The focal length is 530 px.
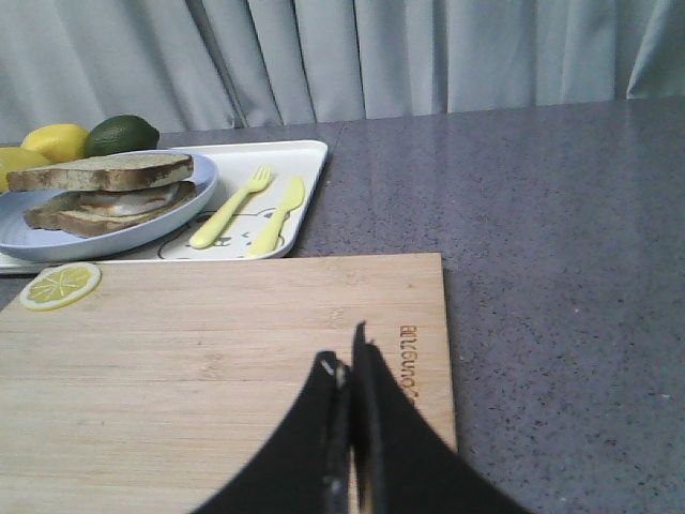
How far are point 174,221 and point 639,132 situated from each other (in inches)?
19.90

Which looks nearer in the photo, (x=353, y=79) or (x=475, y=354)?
(x=475, y=354)

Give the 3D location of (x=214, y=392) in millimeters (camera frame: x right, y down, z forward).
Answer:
(-72, 85, 304)

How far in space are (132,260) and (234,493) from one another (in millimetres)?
408

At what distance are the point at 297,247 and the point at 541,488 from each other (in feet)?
0.890

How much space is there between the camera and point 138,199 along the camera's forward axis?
0.480 metres

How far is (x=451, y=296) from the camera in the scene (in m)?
0.379

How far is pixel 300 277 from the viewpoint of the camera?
1.281ft

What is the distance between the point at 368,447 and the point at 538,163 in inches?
20.85

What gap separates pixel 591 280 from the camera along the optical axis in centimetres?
37.9

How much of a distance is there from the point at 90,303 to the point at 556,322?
0.330 metres

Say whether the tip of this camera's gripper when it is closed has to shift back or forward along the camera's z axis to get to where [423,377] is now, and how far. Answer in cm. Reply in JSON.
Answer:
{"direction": "forward", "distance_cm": 17.9}

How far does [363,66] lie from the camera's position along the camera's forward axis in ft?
2.267

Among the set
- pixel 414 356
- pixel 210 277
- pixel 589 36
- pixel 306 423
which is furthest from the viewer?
pixel 589 36

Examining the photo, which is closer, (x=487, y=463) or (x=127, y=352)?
(x=487, y=463)

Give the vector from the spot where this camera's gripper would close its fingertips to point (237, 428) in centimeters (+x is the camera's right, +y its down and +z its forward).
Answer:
(-5.7, 6.6, 16.4)

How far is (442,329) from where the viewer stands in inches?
12.87

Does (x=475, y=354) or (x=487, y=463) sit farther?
(x=475, y=354)

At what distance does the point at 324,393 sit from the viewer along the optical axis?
0.301 feet

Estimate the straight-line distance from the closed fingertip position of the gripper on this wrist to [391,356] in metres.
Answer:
0.201

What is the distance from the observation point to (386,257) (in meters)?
0.400

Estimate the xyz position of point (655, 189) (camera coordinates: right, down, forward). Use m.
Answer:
(0.285, -0.050, 0.479)

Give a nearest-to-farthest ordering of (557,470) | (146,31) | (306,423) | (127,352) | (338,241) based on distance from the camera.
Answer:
(306,423), (557,470), (127,352), (338,241), (146,31)

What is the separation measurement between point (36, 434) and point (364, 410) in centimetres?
28.0

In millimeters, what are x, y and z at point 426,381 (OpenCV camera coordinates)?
(48, 76, 293)

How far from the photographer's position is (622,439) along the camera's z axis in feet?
0.880

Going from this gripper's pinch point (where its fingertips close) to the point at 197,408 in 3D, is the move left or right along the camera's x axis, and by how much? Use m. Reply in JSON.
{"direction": "left", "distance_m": 0.082}
